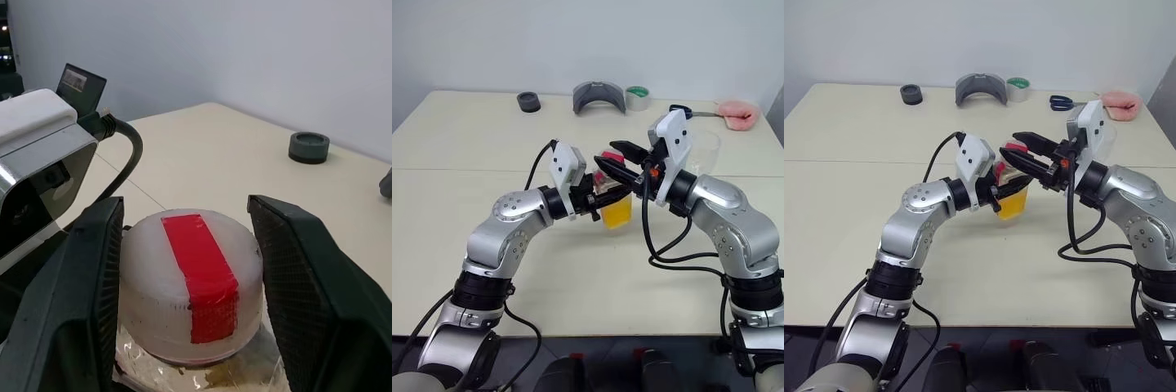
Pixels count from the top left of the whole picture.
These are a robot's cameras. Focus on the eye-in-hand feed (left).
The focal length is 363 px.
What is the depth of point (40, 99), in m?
0.115
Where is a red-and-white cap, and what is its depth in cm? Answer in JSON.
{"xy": [191, 293], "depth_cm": 8.1}
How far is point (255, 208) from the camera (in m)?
0.102
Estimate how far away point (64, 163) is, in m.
0.113
